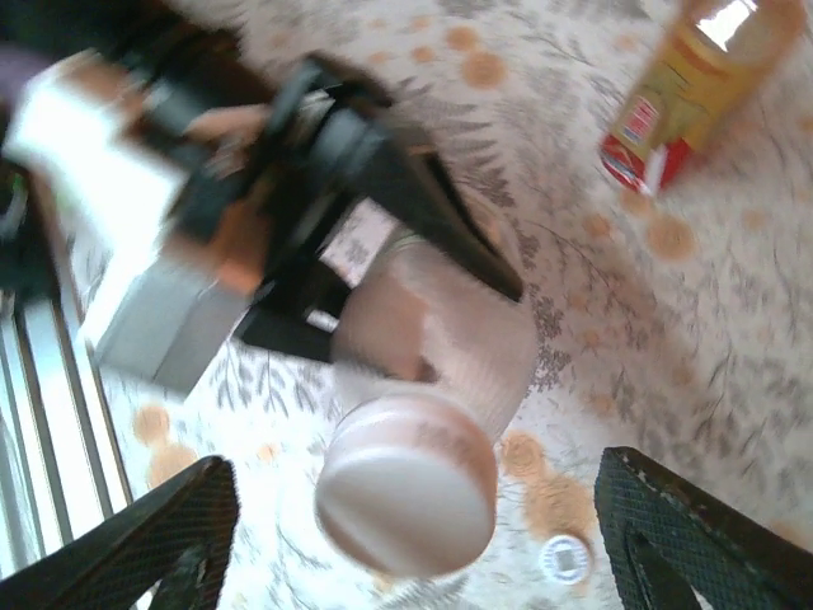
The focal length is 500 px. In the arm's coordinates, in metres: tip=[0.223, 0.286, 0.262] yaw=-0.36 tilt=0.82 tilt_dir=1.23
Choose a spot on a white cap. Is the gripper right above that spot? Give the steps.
White cap: at (408, 479)
Where the gripper would land: (418, 475)
Error right in the picture ≈ -0.002 m
Error up in the picture ≈ -0.001 m
Picture right, in the arm's axes = (cos(yaw), sin(yaw)) = (cos(-0.36), sin(-0.36)) = (0.936, -0.352)
Picture up, in the arm's axes = (-sin(yaw), cos(yaw)) = (0.352, 0.936)
Move = error right × picture right + error up × picture up = -0.002 × (0.936, -0.352) + (-0.001) × (0.352, 0.936) = (-0.002, 0.000) m
New position = tip + move = (0.223, 0.286) + (-0.002, 0.000) = (0.221, 0.286) m
Length of the move = √((-0.002)² + 0.000²) = 0.002 m
Lined up (within 0.02 m)? 0.002 < 0.02, so yes
